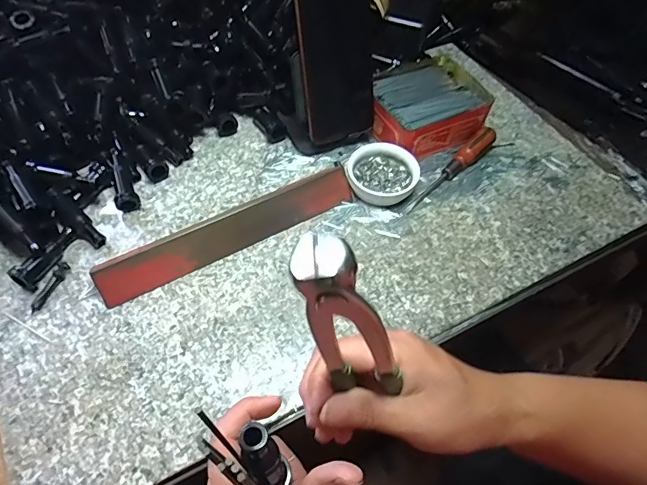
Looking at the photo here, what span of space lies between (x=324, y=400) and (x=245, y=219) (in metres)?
0.228

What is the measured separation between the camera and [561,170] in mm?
525

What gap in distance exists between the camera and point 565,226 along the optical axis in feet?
1.573

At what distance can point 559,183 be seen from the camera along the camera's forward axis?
1.683 feet

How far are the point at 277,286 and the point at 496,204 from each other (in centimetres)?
25.4

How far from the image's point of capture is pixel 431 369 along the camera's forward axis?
0.825ft

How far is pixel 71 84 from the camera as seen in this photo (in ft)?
1.589

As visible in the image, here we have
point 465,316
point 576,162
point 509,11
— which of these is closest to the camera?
point 465,316

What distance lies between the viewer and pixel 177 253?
1.337ft

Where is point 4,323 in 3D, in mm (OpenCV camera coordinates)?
(-276, 71, 369)

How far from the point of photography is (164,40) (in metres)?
0.508

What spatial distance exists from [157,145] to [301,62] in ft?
0.577

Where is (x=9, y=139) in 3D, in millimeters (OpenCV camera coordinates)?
(-314, -101, 440)

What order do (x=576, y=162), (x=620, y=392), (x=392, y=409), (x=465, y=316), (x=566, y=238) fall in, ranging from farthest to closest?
(x=576, y=162) → (x=566, y=238) → (x=465, y=316) → (x=620, y=392) → (x=392, y=409)

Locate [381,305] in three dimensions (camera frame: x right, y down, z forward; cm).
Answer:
(5.2, 5.8, 40.6)

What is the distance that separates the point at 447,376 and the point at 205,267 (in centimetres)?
25.1

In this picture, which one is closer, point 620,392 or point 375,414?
point 375,414

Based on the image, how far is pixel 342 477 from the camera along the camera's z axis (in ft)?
0.722

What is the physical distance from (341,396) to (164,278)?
0.743 feet

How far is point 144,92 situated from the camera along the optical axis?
497 mm

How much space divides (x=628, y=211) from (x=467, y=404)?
1.209 feet

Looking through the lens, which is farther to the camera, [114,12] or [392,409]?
[114,12]

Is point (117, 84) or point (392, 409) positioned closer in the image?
point (392, 409)
